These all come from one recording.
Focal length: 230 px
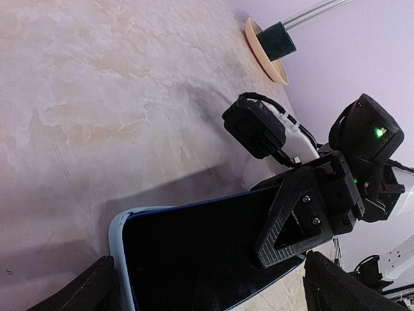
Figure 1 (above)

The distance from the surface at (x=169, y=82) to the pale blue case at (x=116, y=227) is thirteen centimetres.
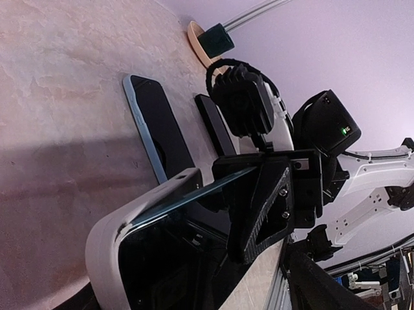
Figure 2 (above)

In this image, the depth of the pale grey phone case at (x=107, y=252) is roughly six centimetres.
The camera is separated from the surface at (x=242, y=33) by seventy-eight centimetres.
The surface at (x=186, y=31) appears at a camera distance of fifty-nine centimetres.
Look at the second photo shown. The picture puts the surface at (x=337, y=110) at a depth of twenty-two centimetres.
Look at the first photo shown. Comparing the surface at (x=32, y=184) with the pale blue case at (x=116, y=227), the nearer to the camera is the surface at (x=32, y=184).
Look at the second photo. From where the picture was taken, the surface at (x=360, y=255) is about sixty-eight centimetres away.
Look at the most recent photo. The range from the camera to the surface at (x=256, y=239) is fourteen centimetres.
